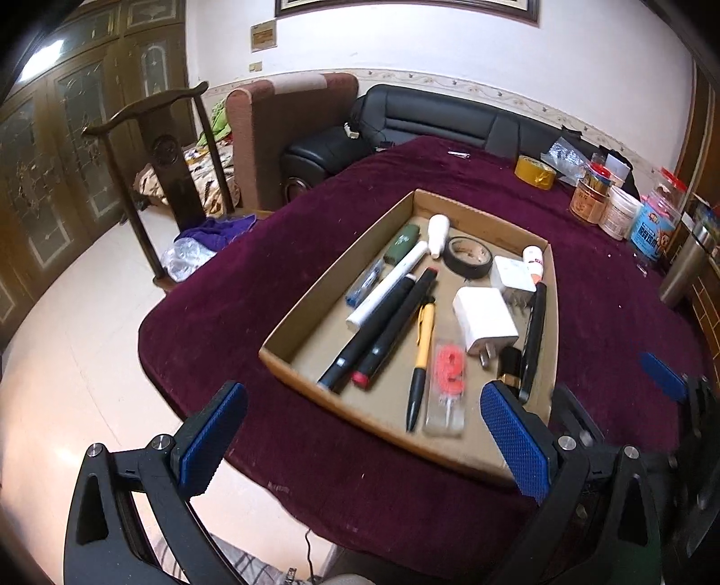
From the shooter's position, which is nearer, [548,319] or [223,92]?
[548,319]

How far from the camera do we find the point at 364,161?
0.50 m

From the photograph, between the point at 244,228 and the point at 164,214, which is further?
the point at 164,214

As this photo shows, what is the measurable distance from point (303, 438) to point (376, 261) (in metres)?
0.19

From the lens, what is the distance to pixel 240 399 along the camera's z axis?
0.10 meters

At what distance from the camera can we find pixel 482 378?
8.18 inches

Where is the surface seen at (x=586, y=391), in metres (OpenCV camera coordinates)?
(0.223, 0.087, 0.195)

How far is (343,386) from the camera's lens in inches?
7.97

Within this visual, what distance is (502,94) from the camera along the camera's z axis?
1133mm

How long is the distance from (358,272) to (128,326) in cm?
136.0

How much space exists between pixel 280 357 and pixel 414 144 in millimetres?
646

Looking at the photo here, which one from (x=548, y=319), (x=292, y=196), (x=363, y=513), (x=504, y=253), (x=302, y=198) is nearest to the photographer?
(x=363, y=513)

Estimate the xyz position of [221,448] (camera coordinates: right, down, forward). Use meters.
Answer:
(-0.049, 0.051, 0.078)

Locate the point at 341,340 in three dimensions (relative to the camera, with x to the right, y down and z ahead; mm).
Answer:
(-16, 30, 231)

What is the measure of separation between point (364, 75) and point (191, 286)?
6.328 feet

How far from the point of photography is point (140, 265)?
51.32 inches

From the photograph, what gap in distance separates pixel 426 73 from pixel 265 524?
7.558 ft

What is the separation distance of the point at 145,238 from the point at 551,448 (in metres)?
0.83

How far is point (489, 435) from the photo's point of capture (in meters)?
0.18

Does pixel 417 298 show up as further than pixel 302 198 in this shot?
No

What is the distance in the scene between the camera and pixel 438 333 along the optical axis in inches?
9.29

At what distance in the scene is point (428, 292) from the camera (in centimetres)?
26.8

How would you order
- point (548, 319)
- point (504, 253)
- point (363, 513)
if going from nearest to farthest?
point (363, 513)
point (548, 319)
point (504, 253)
